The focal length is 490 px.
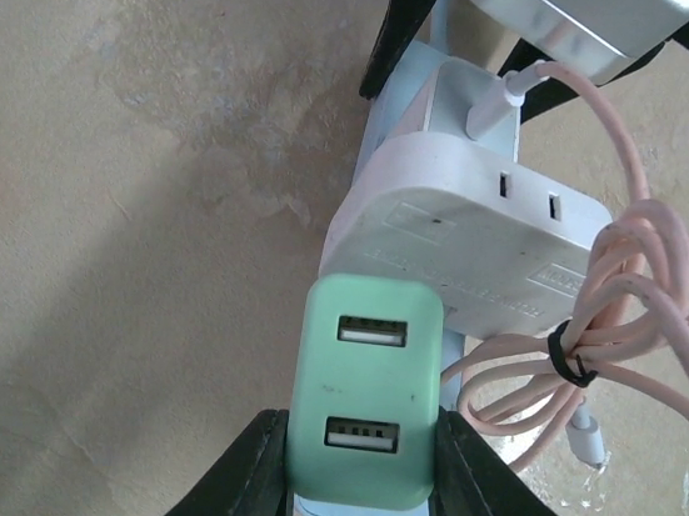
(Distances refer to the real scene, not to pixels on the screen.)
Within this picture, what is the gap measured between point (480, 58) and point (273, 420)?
0.693 ft

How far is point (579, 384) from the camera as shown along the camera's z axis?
10.0 cm

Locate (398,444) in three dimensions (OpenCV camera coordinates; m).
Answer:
(0.009, 0.031, 0.080)

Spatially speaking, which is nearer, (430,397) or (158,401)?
(430,397)

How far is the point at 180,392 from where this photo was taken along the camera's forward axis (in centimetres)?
17.4

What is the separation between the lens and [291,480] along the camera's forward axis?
8.0 centimetres

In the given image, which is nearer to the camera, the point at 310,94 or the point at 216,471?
the point at 216,471

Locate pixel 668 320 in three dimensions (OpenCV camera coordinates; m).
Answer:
(0.048, 0.009, 0.071)

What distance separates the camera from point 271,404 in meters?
0.18

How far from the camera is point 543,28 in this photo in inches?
3.98

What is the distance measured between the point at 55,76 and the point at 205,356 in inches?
4.88

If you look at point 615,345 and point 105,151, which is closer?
point 615,345

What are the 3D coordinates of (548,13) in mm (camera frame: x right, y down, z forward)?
(41, -49, 98)

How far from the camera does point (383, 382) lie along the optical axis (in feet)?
0.27

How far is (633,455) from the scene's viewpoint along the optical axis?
20.2 cm

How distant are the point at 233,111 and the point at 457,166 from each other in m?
0.13

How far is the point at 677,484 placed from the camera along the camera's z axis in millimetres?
203

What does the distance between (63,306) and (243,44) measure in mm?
128

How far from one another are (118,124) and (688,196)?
26.6 centimetres

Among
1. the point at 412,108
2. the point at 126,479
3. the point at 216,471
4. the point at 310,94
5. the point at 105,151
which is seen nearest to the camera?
the point at 216,471

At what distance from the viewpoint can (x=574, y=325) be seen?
3.75 inches

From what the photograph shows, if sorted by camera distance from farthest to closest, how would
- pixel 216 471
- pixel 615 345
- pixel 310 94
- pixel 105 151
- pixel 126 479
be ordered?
1. pixel 310 94
2. pixel 105 151
3. pixel 126 479
4. pixel 615 345
5. pixel 216 471

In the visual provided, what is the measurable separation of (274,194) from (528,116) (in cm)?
10.3
